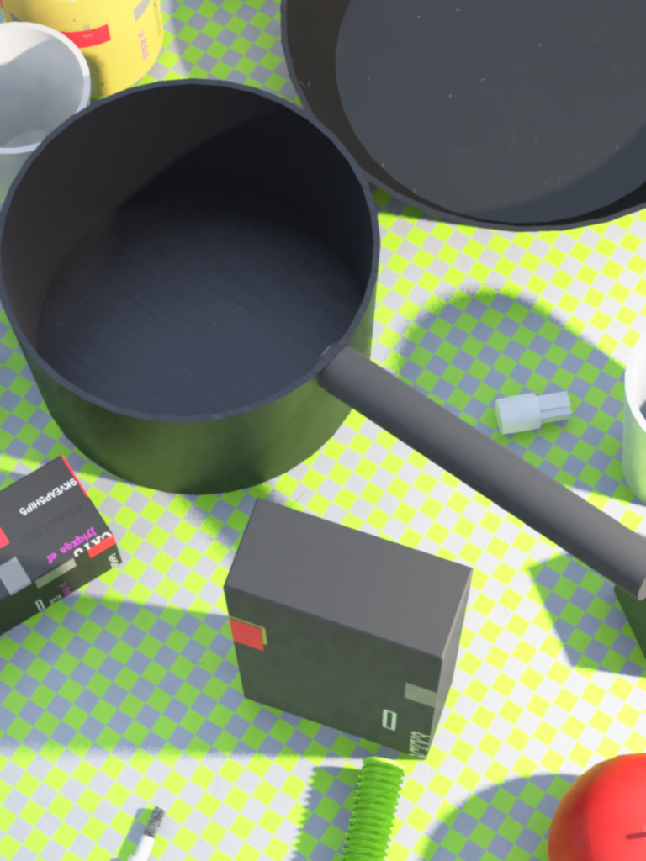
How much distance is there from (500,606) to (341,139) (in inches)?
9.44

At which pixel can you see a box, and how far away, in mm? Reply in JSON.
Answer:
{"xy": [345, 626], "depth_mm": 722}

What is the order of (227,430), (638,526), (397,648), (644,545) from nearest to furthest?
(397,648) < (644,545) < (227,430) < (638,526)

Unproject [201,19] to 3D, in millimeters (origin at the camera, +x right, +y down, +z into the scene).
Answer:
(-63, -213, 1018)

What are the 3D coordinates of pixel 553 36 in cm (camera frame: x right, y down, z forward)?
(11.8, -20.2, 100.7)

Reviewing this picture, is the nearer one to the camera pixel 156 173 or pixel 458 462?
pixel 458 462

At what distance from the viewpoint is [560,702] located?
0.879m

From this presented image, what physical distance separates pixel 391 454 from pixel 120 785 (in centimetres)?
19.8

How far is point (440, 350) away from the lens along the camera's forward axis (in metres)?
0.945

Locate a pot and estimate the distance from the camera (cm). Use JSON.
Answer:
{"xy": [230, 306], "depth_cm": 95.1}

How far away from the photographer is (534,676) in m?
0.884

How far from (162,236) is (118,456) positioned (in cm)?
13.1

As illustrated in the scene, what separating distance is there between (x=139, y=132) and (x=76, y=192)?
0.139ft

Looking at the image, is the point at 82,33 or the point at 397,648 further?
the point at 82,33

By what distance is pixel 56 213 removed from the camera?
3.045ft

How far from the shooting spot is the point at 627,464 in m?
0.895

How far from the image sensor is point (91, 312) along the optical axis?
3.118 ft

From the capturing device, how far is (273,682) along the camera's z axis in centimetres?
83.5

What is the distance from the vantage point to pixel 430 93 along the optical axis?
995mm
